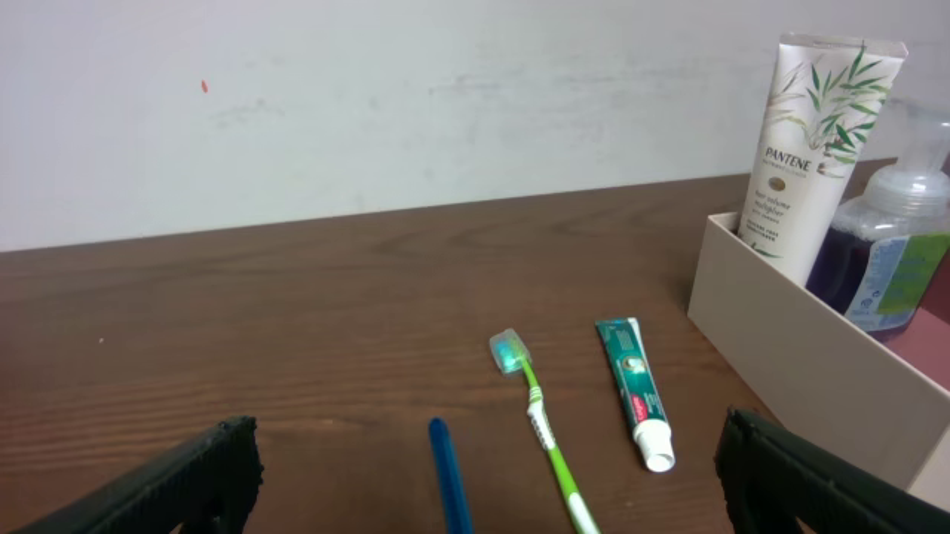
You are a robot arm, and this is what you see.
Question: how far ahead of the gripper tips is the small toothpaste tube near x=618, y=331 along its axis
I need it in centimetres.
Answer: 23.8 cm.

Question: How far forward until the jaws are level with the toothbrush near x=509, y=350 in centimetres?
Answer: 22.8 cm.

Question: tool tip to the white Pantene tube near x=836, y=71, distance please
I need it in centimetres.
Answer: 29.0 cm.

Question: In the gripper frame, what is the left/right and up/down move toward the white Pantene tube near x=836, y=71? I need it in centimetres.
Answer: Right 19.4 cm, up 5.4 cm.

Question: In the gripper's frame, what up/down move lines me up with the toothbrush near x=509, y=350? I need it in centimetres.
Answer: Down 14.3 cm.

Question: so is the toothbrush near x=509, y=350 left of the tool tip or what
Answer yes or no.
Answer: No.

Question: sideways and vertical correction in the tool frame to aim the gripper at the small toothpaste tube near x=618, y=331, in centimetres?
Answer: Right 10.6 cm, down 13.3 cm.

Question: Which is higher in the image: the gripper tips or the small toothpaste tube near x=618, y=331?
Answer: The small toothpaste tube near x=618, y=331.

